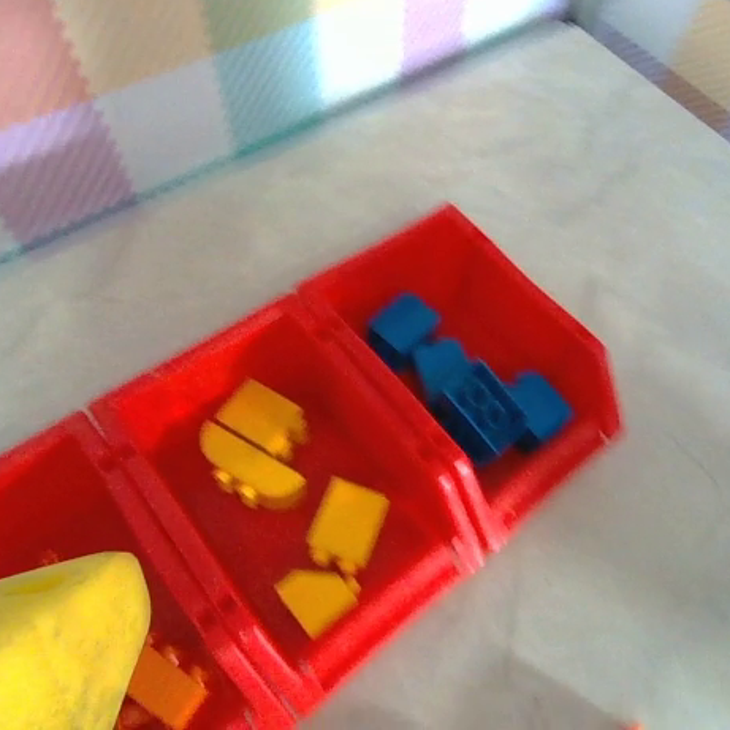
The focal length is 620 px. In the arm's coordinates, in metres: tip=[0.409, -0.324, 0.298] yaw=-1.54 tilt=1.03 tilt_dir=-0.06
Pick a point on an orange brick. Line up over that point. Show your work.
Orange brick: pixel (165, 691)
Where the gripper would land: (375, 702)
Error right in the image ≈ -0.095 m
Error up in the image ≈ 0.001 m
Image right, in the arm's axes = (cos(yaw), sin(yaw)) = (cos(-1.54), sin(-1.54)) = (0.031, -1.000)
Image up, in the arm's axes = (-sin(yaw), cos(yaw)) = (1.000, 0.031)
Move = error right · image right + error up · image up = -0.095 · (0.031, -1.000) + 0.001 · (1.000, 0.031) = (-0.002, 0.095) m
New position = tip + move = (0.409, -0.324) + (-0.002, 0.095) = (0.407, -0.229) m
Distance to move = √((-0.002)² + 0.095²) = 0.095 m
Lined up before the move (within 0.02 m)? 0.095 ≥ 0.02, so no
